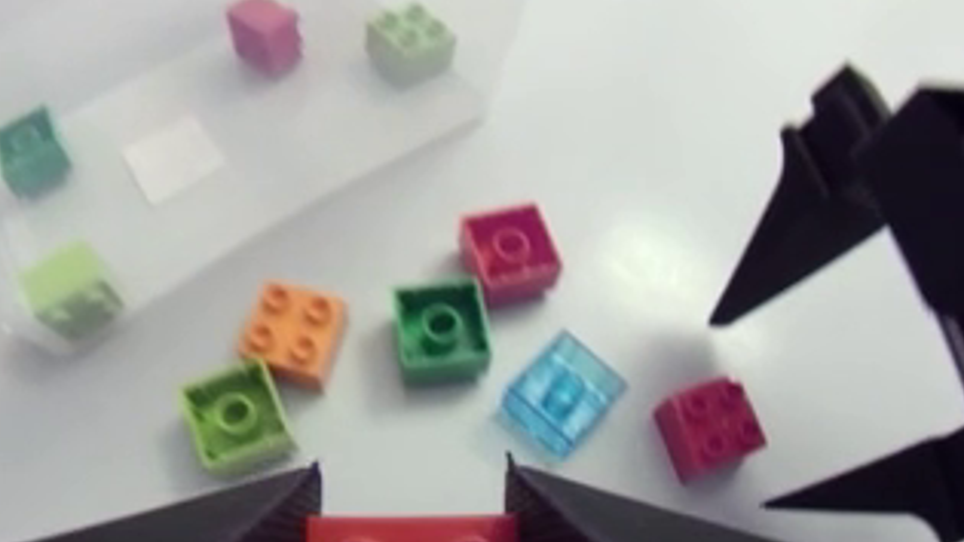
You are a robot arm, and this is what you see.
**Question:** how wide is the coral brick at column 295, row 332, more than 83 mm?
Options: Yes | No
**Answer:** No

